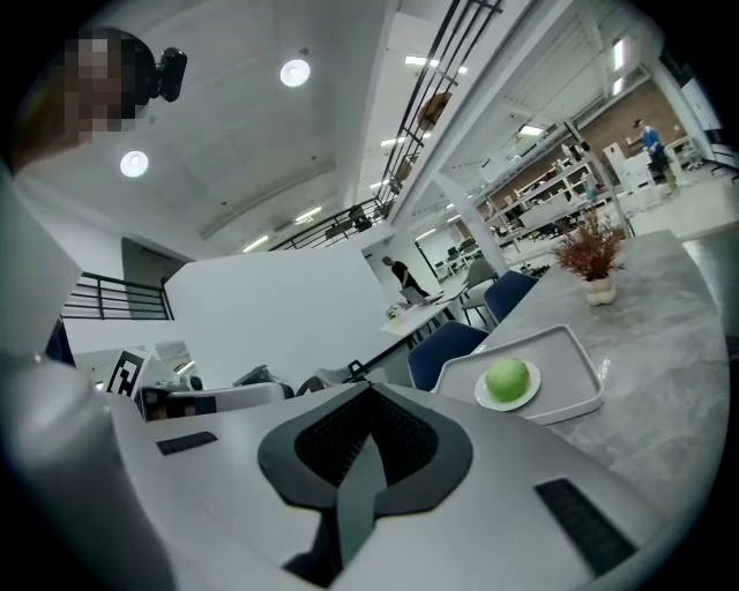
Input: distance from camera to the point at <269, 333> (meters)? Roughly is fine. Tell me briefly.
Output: Maybe 2.6 meters.
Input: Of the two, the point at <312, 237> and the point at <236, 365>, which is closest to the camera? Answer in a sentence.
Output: I'd say the point at <236, 365>.
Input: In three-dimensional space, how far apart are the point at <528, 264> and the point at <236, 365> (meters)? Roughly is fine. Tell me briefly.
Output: ~5.5 meters
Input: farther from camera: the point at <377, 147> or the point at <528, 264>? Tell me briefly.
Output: The point at <377, 147>.
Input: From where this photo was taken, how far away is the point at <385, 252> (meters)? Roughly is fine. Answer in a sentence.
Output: The depth is 5.5 meters.
